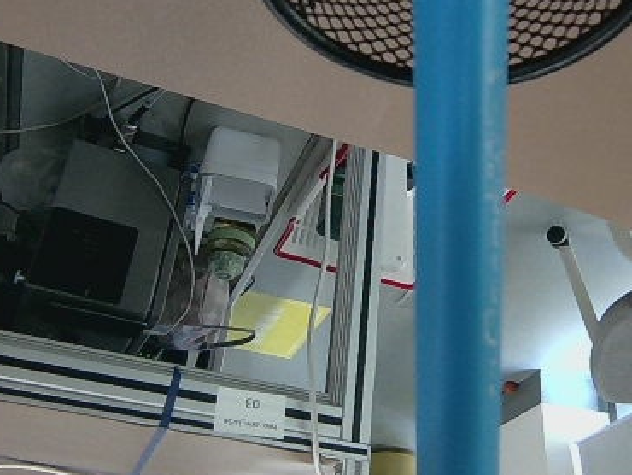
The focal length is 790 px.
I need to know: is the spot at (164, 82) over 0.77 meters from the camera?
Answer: Nope
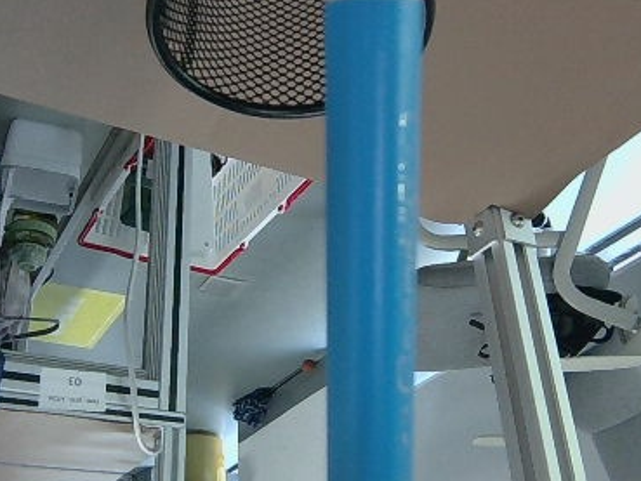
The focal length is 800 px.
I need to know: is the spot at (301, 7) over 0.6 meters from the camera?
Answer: Nope
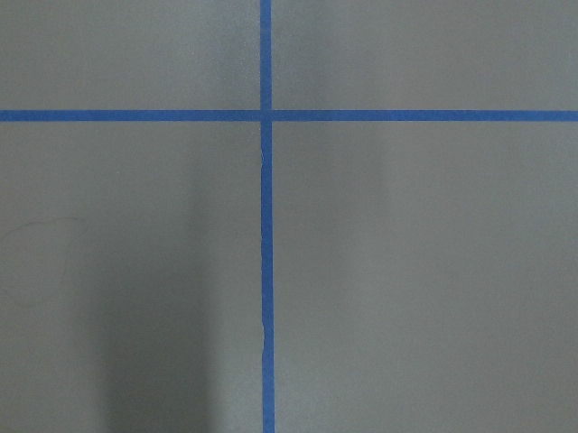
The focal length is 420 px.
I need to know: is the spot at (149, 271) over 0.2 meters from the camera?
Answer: Yep
